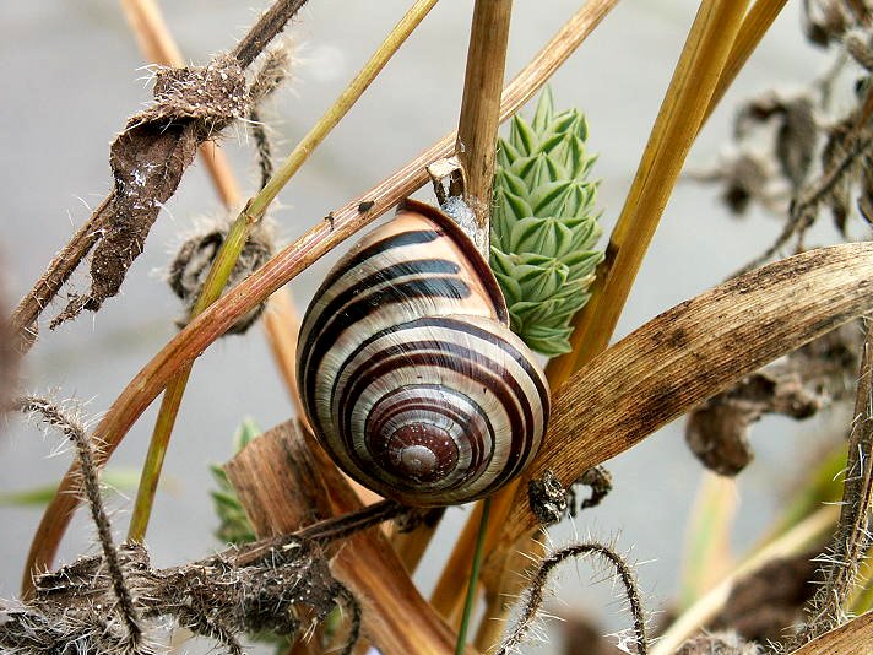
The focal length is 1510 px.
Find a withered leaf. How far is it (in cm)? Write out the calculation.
Location: (157, 164)
Edge pixels: (57, 324), (223, 54)
Apparent span = √((223 − 57)² + (324 − 54)²) = 317 px
True span ≈ 2.3 cm
Distance from the camera = focal length × true span / apparent span = 1510 × 2.3 / 317 = 11.0 cm
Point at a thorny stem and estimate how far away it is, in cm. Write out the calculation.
Location: (92, 499)
Edge pixels: (50, 401), (139, 639)
Apparent span = √((139 − 50)² + (639 − 401)²) = 254 px
True span ≈ 1.8 cm
Distance from the camera = focal length × true span / apparent span = 1510 × 1.8 / 254 = 10.7 cm
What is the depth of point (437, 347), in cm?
11.6
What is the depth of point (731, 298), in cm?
11.4
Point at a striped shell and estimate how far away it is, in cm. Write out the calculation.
Location: (418, 367)
Edge pixels: (379, 227), (460, 502)
Apparent span = √((460 − 379)² + (502 − 227)²) = 287 px
True span ≈ 2.2 cm
Distance from the camera = focal length × true span / apparent span = 1510 × 2.2 / 287 = 11.6 cm
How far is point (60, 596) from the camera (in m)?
0.115
